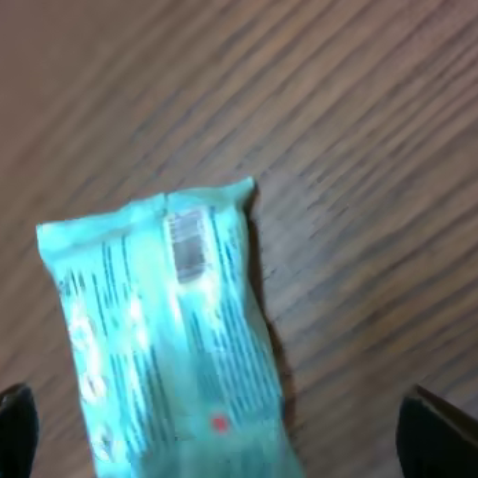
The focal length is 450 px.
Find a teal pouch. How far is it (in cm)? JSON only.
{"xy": [171, 350], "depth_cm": 15.0}
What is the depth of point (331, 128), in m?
0.165
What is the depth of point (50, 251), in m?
0.168
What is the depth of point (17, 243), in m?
0.191
